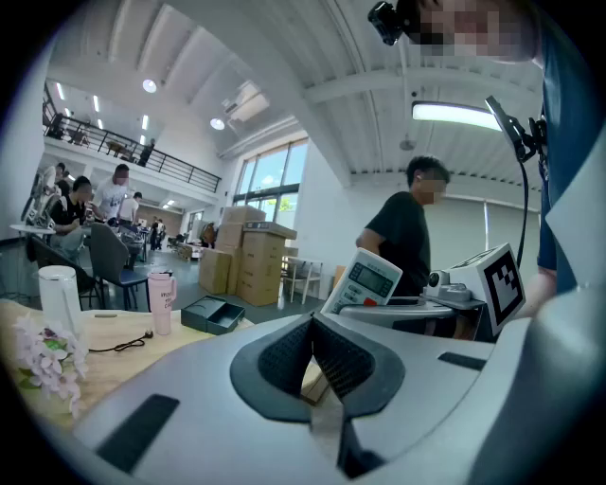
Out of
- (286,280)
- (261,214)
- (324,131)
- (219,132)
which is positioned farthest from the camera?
(219,132)

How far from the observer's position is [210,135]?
15.252ft

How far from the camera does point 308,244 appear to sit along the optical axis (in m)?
3.089

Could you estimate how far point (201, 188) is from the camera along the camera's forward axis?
4773mm

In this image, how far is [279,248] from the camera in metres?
2.164

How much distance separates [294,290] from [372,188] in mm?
2621

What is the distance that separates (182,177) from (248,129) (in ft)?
10.471

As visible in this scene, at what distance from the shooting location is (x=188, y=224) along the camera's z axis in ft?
20.563

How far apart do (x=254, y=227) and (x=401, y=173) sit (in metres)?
2.845

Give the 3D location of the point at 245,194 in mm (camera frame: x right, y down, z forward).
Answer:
(-2197, -1688, 4763)

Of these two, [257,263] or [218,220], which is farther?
[218,220]

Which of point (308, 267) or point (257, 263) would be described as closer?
point (257, 263)

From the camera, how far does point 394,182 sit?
2382mm

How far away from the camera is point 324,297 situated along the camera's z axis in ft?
9.030

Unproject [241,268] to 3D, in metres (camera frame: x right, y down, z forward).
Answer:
(-1.018, 0.424, 2.104)

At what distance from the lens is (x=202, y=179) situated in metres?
4.934

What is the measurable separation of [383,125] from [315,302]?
293.5 centimetres

